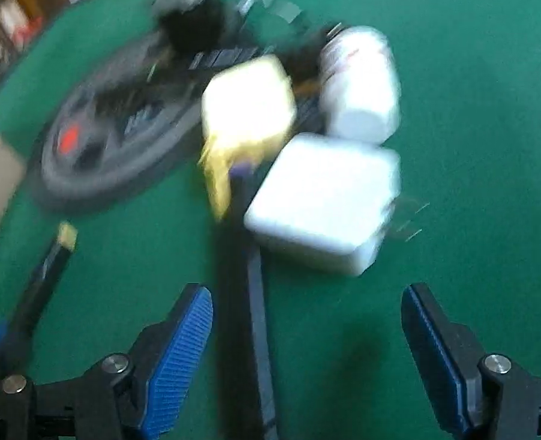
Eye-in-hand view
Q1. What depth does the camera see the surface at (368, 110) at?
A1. 15.2 cm

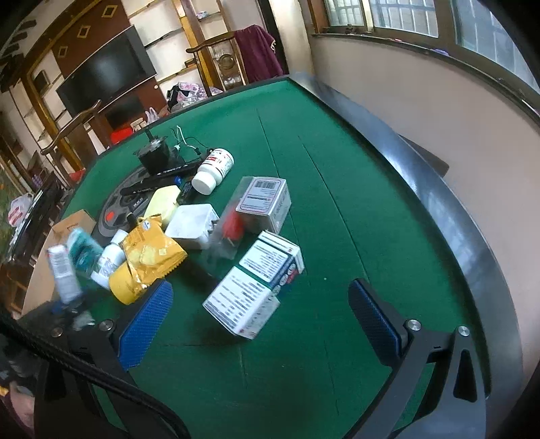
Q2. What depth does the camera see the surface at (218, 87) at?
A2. 172.3 cm

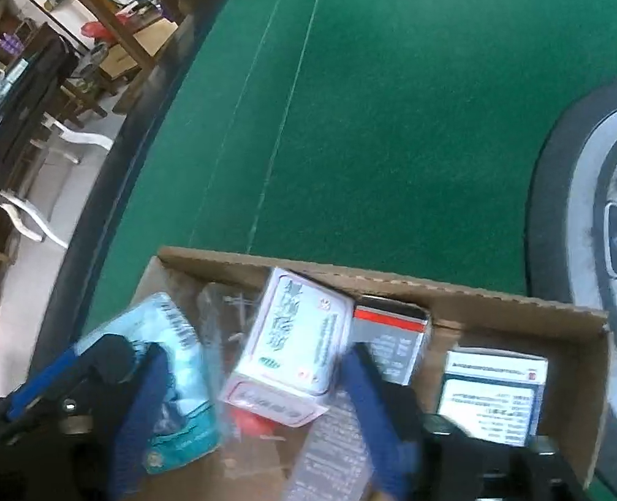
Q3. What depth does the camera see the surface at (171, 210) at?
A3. 23.2 cm

